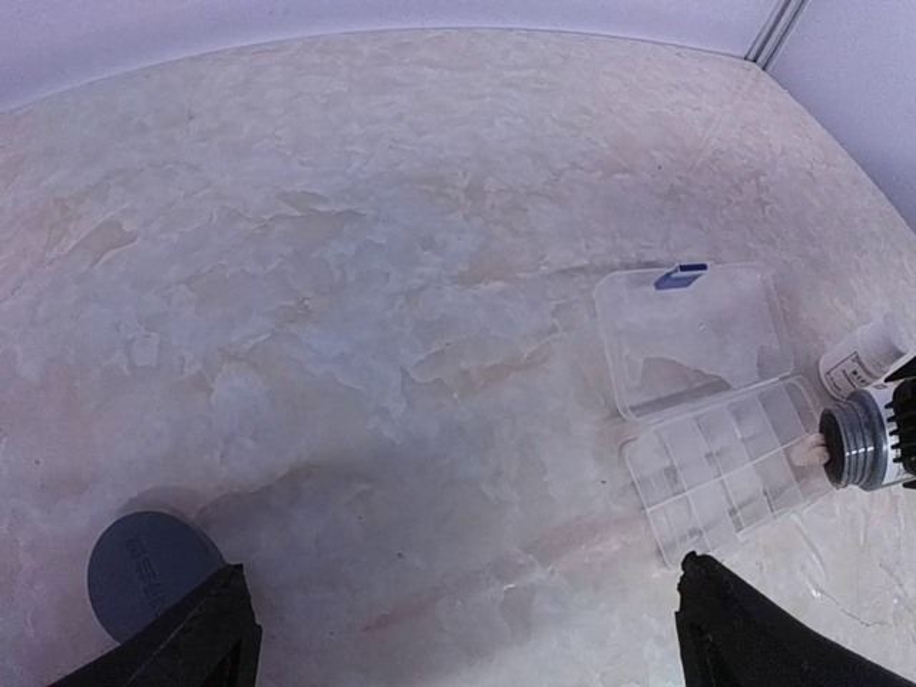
Input: What's the approach distance from the fingertips to the small white bottle seen at (x=866, y=354)?
Output: It's 0.138 m.
Input: Is the small white bottle seen at (x=866, y=354) to your left, gripper-wise? Yes or no?
Output: no
